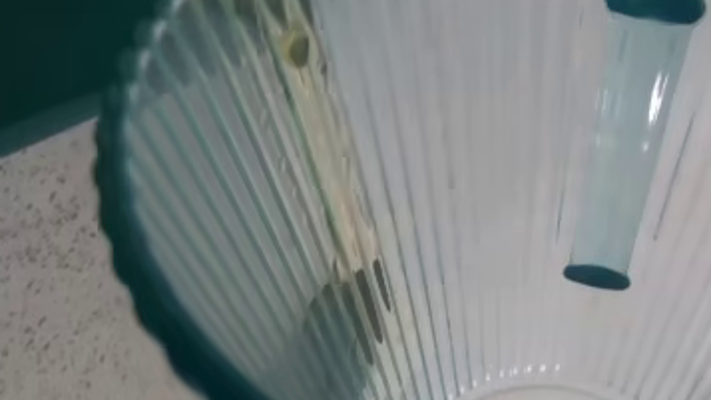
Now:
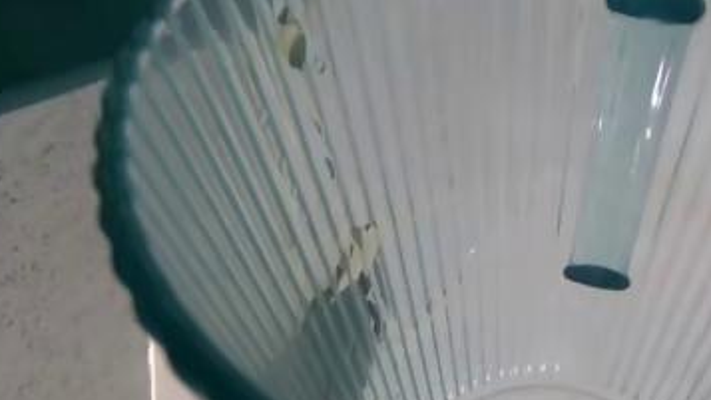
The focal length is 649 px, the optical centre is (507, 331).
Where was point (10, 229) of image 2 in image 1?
[95, 273]
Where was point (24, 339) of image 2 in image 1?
[118, 378]
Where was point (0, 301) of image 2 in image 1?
[92, 344]
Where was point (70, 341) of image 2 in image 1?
[162, 376]
